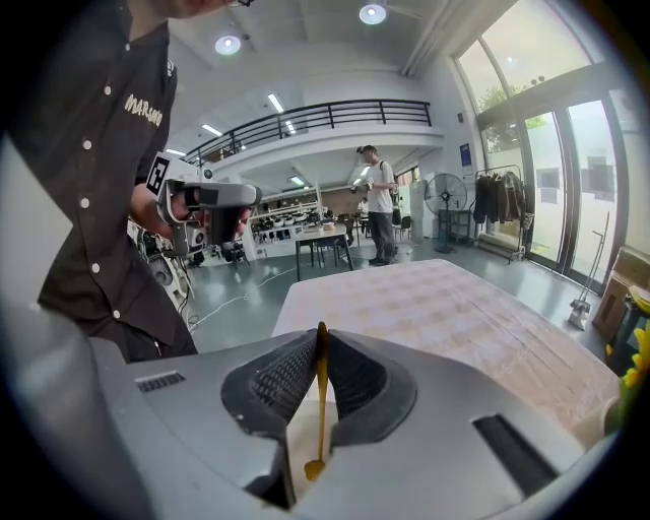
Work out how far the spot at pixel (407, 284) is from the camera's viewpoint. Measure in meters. 0.395 meters
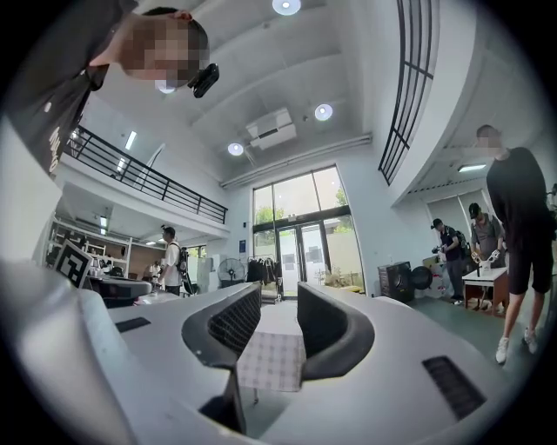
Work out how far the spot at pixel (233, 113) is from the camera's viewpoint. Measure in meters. 3.465 meters
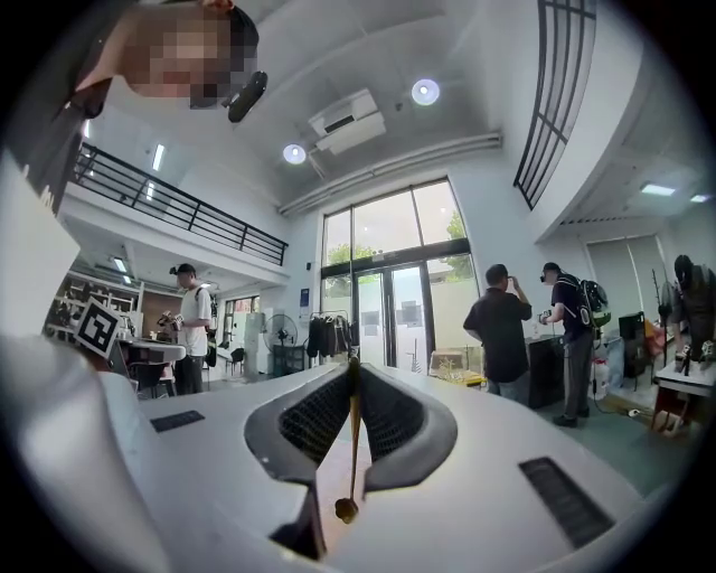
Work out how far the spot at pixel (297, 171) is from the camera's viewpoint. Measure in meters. 4.326 meters
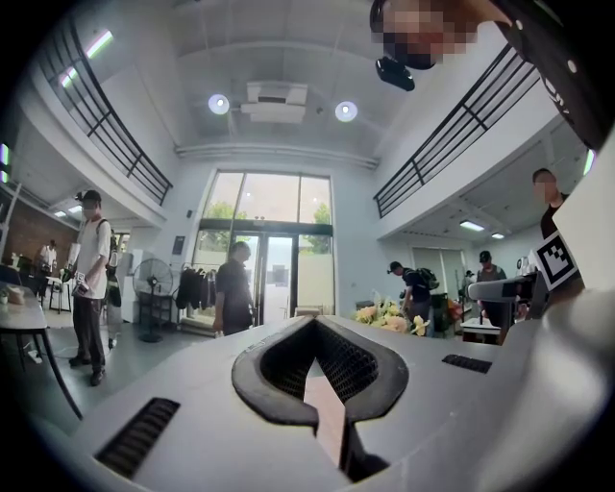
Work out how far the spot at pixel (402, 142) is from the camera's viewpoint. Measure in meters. 2.722 meters
